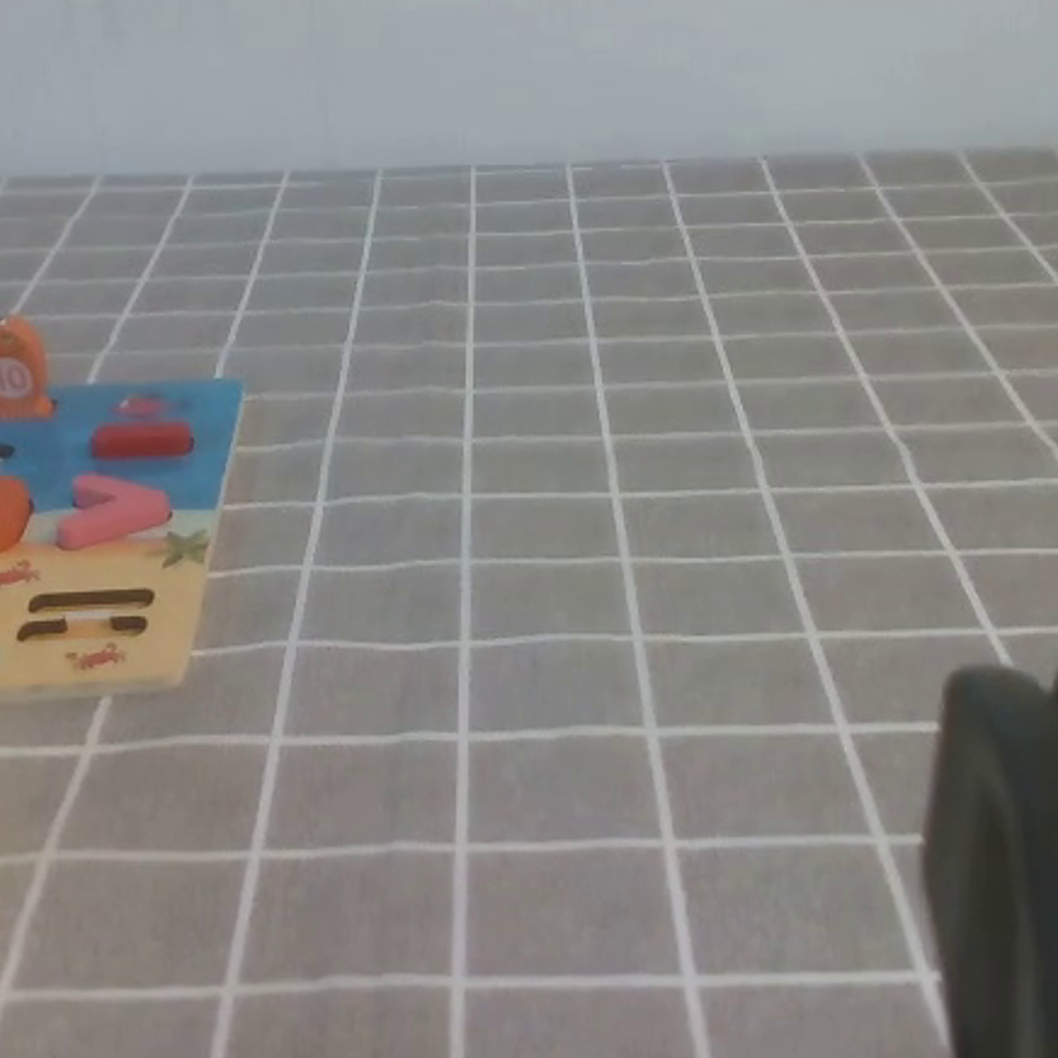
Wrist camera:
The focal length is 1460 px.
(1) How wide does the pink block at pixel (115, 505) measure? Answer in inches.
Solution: 1.1
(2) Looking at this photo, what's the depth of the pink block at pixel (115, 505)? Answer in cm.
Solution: 45.6
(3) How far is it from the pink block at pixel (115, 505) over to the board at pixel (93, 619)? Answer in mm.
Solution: 52
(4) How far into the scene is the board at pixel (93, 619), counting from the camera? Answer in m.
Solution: 0.415
